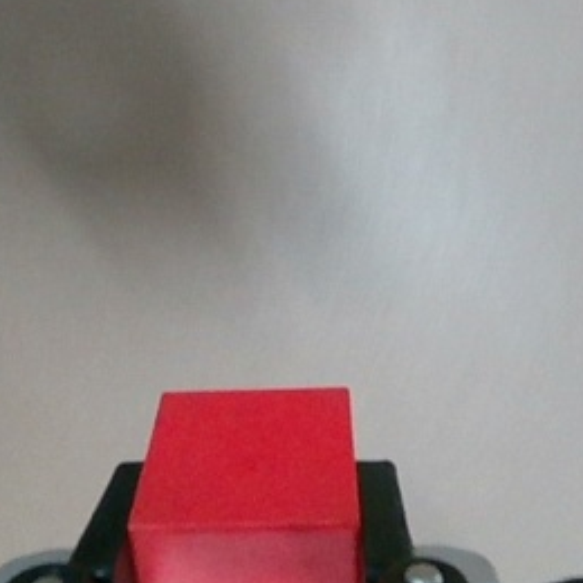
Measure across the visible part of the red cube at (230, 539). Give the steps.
Physical span ≈ 3.3 cm
Opposite edges: (133, 543), (359, 535)
Apparent span = √((359 - 133)² + (543 - 535)²) = 226 px
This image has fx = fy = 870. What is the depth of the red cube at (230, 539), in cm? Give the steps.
Distance = focal length · physical span / apparent span = 870 · 3.3 / 226 = 12.7 cm
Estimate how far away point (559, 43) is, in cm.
27.8
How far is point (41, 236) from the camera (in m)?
0.282
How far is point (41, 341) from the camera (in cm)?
28.9
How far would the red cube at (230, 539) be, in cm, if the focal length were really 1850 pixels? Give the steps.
Distance = focal length · physical span / apparent span = 1850 · 3.3 / 226 = 27.0 cm
